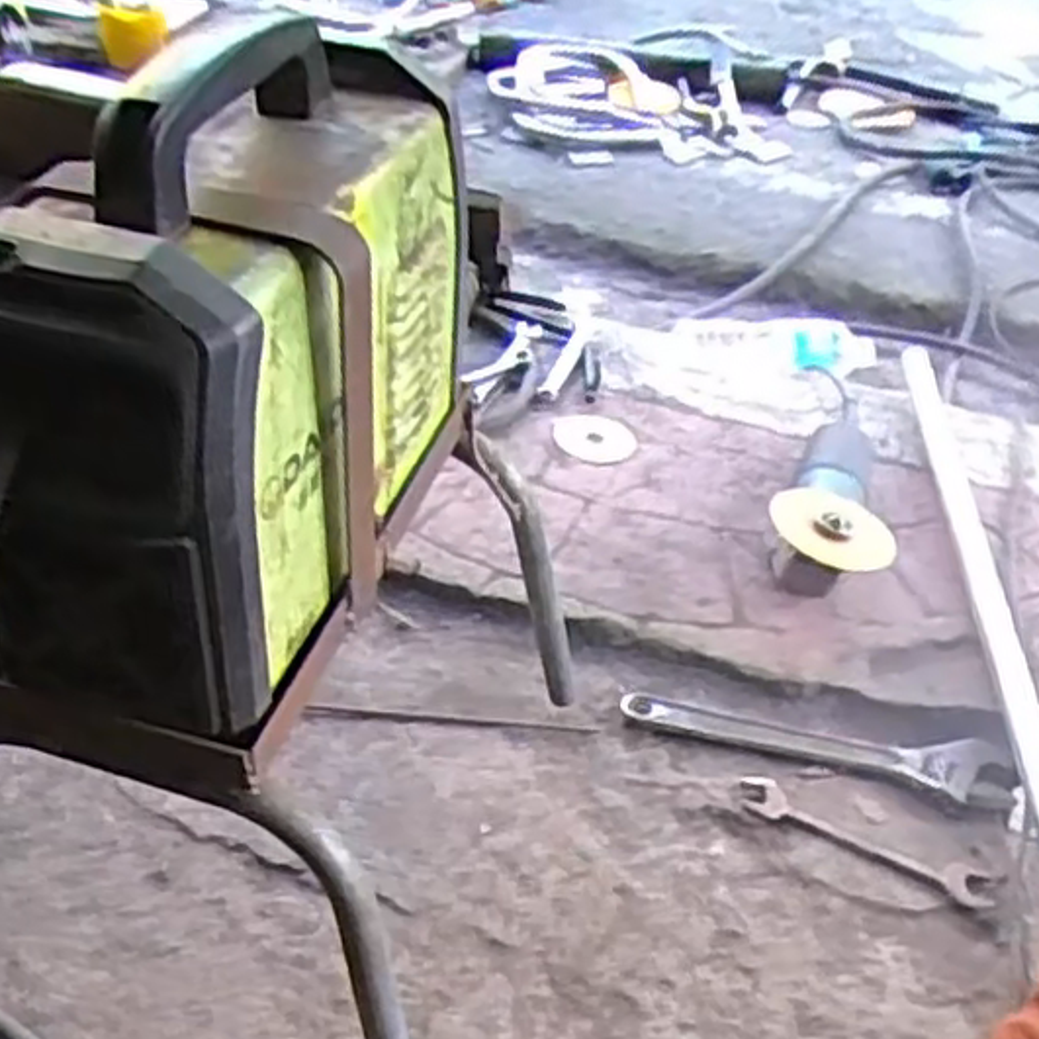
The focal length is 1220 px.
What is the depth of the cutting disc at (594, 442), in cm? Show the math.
Edges: (551, 434), (638, 445)
True span across the line of sight ≈ 8.2 cm
Apparent span = √((638 − 551)² + (445 − 434)²) = 88 px
Distance = focal length × true span / apparent span = 1220 × 8.2 / 88 = 113.7 cm
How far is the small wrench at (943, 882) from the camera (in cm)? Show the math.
Edges: (738, 787), (995, 900)
True span across the line of sight ≈ 19.5 cm
Apparent span = √((995 − 738)² + (900 − 787)²) = 281 px
Distance = focal length × true span / apparent span = 1220 × 19.5 / 281 = 84.7 cm
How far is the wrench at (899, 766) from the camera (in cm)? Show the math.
Edges: (624, 719), (1018, 776)
True span across the line of sight ≈ 29.6 cm
Apparent span = √((1018 − 624)² + (776 − 719)²) = 398 px
Distance = focal length × true span / apparent span = 1220 × 29.6 / 398 = 90.7 cm
